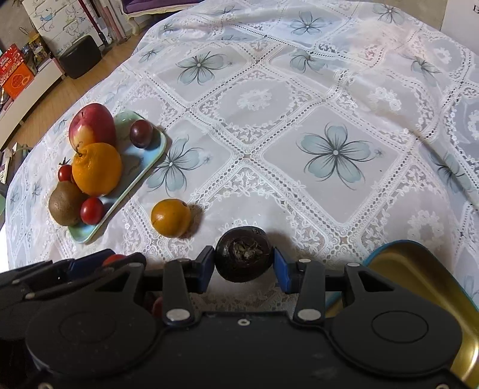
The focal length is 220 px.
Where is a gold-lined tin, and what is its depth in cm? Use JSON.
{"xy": [419, 284], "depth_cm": 14.1}
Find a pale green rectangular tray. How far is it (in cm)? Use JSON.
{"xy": [156, 150], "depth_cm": 26.7}
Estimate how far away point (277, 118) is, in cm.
24.5
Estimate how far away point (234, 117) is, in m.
0.256
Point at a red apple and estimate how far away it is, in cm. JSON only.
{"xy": [91, 126], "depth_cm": 22.8}
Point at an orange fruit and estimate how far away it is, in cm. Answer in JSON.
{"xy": [171, 217], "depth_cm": 18.7}
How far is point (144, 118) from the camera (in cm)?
29.2
